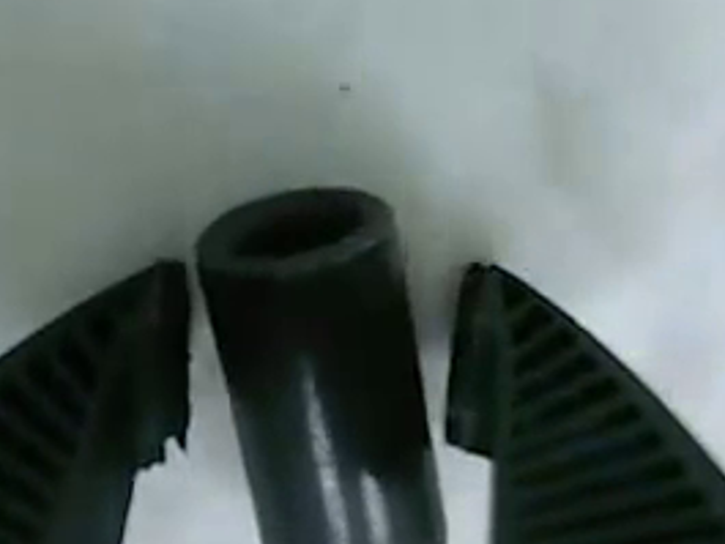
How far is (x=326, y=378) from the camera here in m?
0.119

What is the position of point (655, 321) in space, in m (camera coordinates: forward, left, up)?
(0.140, -0.032, -0.005)

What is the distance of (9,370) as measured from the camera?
10.8 cm

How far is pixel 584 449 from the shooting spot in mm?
103

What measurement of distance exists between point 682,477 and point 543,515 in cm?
1.3

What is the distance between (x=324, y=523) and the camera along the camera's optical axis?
0.126 metres

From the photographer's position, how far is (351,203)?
0.414 feet

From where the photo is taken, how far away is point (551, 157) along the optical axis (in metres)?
0.131

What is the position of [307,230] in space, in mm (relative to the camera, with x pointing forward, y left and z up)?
(126, 6, 4)

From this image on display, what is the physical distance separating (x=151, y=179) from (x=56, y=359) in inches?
0.88

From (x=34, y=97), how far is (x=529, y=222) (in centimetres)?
5.4

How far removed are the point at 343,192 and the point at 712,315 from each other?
0.145 ft

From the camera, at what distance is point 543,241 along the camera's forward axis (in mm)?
135

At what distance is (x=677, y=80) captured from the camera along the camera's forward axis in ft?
0.428

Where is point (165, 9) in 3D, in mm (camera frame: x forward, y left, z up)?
(118, 19, 26)

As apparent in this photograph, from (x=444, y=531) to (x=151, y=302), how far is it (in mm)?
42

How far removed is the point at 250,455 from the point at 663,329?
0.048 metres

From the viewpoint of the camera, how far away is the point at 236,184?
4.98 inches
